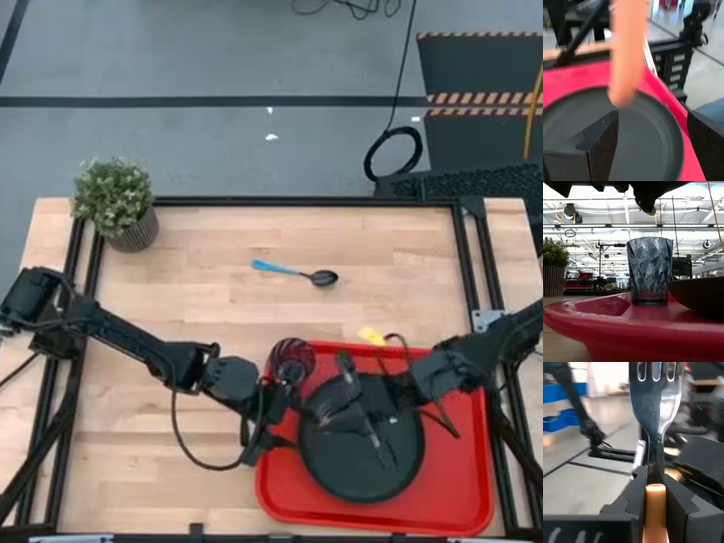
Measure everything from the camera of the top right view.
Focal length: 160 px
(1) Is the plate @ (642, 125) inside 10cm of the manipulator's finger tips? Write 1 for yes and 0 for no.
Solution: 0
